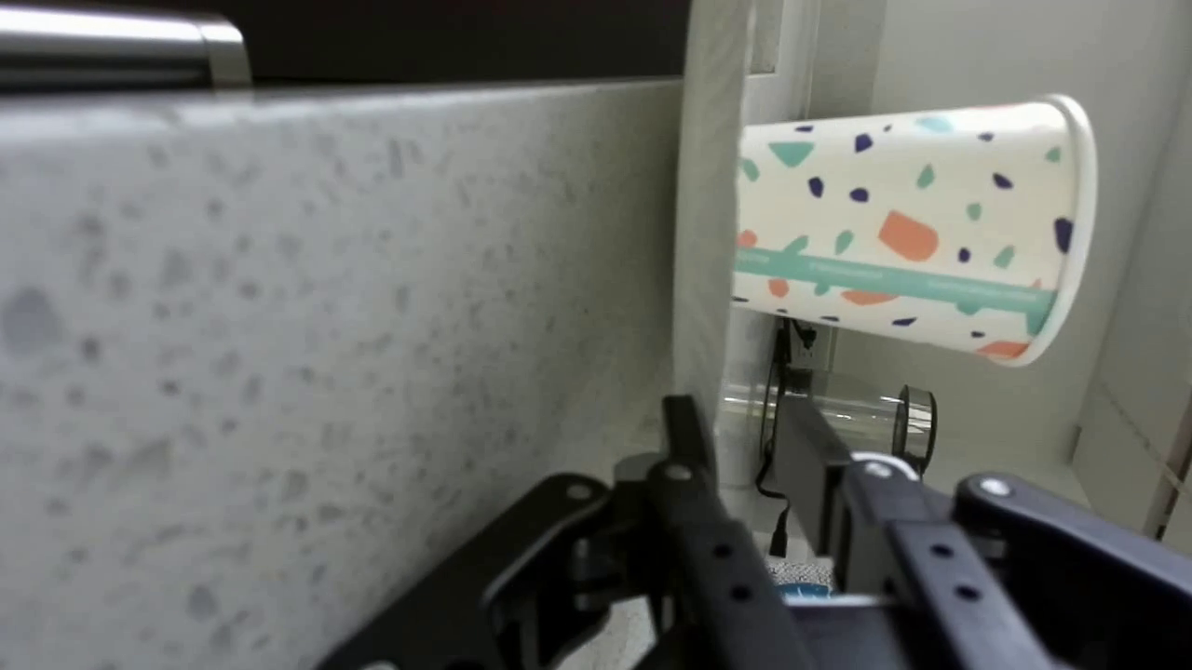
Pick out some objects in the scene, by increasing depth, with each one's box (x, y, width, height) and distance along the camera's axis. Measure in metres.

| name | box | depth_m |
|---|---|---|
| silver metal handle | [0, 3, 251, 87] | 0.114 |
| patterned paper cup | [734, 96, 363, 270] | 0.185 |

